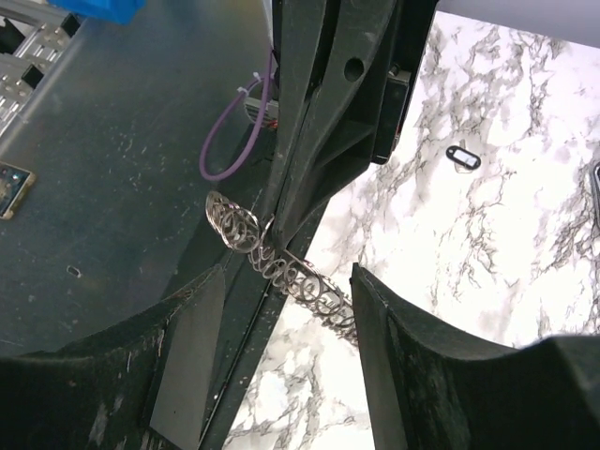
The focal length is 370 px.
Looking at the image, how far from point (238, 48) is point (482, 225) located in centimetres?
46.5

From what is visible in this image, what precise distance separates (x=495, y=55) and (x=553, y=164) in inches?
7.65

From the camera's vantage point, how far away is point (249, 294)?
1.566 feet

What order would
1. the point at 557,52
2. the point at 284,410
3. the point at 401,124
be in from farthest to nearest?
the point at 557,52
the point at 284,410
the point at 401,124

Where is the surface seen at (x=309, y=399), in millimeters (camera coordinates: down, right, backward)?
(203, 9, -430)

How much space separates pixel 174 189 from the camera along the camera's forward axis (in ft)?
1.744

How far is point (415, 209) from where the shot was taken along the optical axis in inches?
19.39

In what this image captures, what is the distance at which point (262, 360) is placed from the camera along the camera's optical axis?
0.448 meters

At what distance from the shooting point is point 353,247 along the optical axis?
0.484 meters

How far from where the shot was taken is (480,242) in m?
0.471

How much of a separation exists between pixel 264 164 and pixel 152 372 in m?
0.470

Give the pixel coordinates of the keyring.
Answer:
(286, 272)

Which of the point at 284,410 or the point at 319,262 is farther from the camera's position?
the point at 319,262

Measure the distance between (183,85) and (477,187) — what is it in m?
0.472

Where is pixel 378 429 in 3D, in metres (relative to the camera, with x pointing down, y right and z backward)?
(0.057, 0.021, -0.103)

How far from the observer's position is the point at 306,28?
0.153 meters

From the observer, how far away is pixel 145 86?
0.597 m

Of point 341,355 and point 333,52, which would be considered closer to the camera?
point 333,52
